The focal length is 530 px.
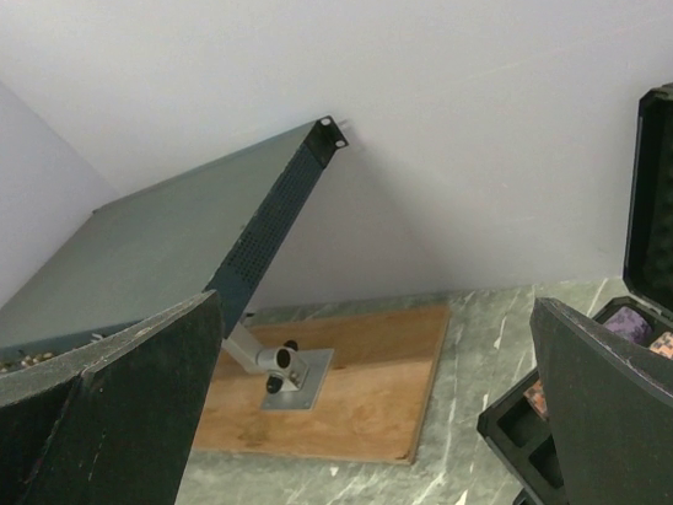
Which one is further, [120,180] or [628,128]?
[120,180]

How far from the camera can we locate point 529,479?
1.495 feet

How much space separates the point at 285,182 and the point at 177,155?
0.293 metres

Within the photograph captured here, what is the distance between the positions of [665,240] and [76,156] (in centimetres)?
82.5

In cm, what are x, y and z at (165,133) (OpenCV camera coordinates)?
(-23.2, -16.4, 75.5)

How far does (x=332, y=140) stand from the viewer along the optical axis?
0.627 metres

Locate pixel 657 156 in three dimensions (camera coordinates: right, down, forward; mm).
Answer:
(295, -88, 458)

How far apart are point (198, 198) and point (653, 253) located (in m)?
0.500

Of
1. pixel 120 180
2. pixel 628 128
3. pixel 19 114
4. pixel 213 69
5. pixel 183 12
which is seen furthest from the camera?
pixel 120 180

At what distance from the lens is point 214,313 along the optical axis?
151 millimetres

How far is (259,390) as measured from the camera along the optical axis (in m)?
0.828

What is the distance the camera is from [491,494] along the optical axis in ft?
1.717

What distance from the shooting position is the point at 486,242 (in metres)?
0.665

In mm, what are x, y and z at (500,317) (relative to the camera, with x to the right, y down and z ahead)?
(212, 84, 673)

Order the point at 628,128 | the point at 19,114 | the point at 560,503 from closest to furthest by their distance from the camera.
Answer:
the point at 560,503
the point at 628,128
the point at 19,114

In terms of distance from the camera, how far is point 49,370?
0.317ft

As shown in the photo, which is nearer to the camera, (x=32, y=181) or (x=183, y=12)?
(x=183, y=12)

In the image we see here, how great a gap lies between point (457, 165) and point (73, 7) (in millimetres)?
489

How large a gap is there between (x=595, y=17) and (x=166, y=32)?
1.516 feet

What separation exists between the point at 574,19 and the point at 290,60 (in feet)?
0.967

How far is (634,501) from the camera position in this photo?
82 mm

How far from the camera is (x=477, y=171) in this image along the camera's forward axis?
23.28 inches

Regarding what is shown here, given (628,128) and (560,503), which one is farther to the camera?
(628,128)
